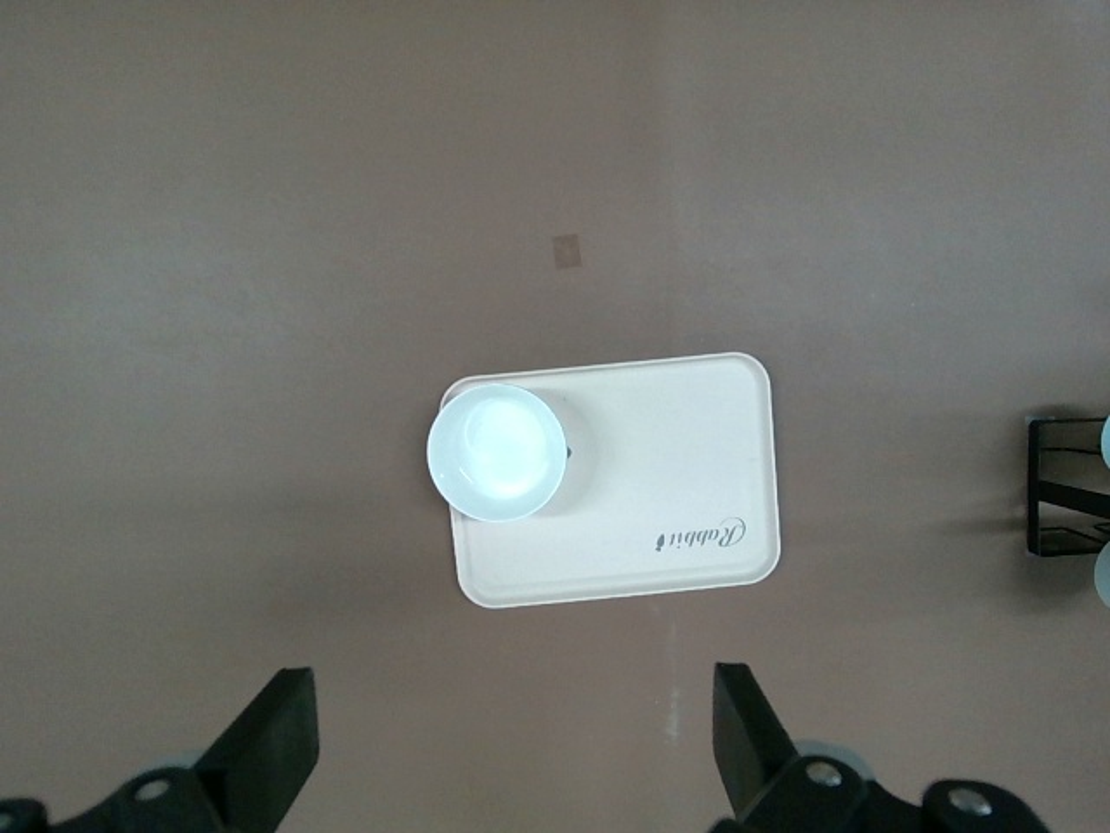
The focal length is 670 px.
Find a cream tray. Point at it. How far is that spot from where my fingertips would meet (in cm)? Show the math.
Where the fingertips would meet: at (518, 678), depth ≈ 16.4 cm
Cream tray: at (679, 521), depth ≈ 63.5 cm
Forward = object depth − fingertip depth = 63.5 − 16.4 = 47.1 cm
Right of the fingertips ≈ 12.2 cm
Down from the fingertips ≈ 3.0 cm
Distance = √(forward² + right² + down²) = √(47.1² + 12.2² + 3.0²) = 48.7 cm
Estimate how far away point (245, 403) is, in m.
0.624
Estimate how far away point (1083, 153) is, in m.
0.609
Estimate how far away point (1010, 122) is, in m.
0.606
